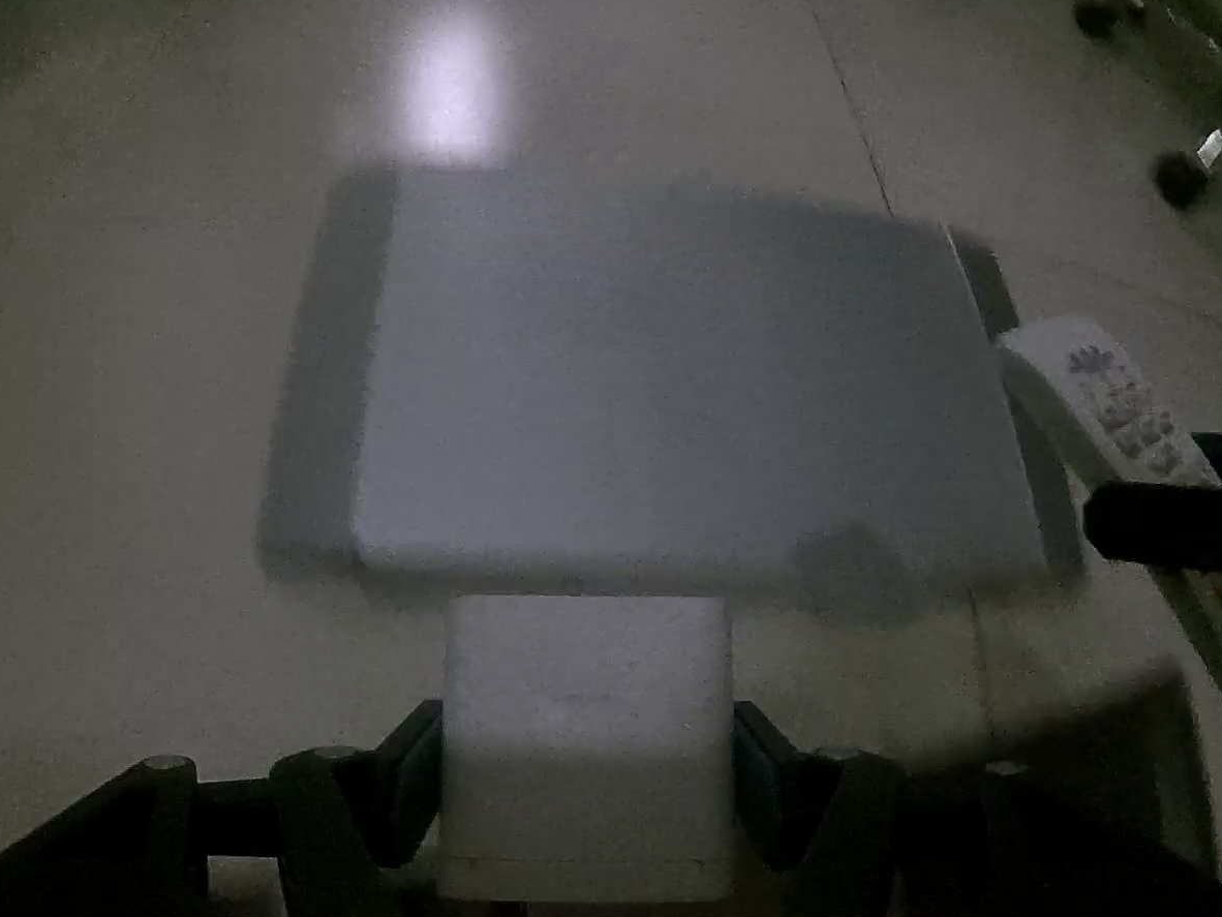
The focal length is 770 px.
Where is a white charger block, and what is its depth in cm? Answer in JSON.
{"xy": [588, 784], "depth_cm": 12.7}
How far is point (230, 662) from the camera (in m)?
0.300
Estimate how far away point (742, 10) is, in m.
0.513
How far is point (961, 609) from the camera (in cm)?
35.1
